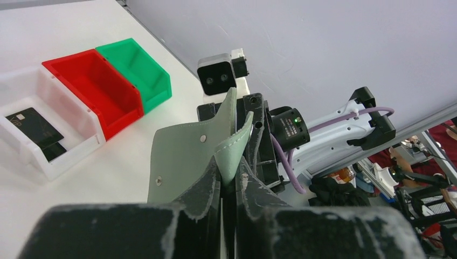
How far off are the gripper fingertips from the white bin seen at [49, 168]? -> 39.0 centimetres
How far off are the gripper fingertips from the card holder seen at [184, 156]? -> 3.0 centimetres
